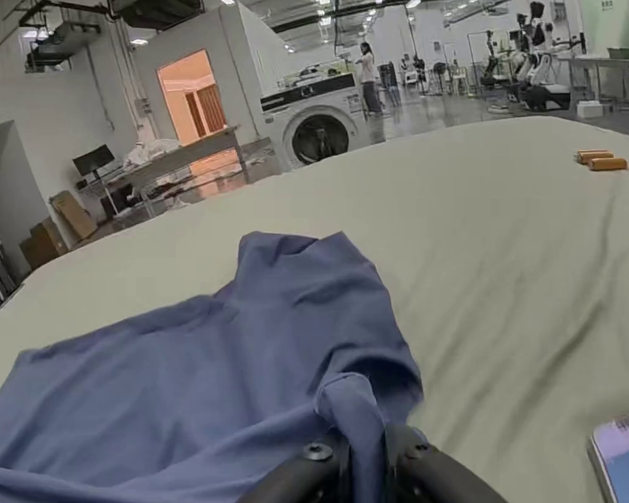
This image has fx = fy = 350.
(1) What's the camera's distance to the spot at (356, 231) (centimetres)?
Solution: approx. 49 cm
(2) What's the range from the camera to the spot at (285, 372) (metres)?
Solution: approx. 0.27 m
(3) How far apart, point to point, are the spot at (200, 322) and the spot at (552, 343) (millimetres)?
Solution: approx. 352 mm
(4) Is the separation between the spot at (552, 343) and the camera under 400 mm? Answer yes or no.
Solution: yes
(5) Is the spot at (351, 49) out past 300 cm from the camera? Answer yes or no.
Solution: yes
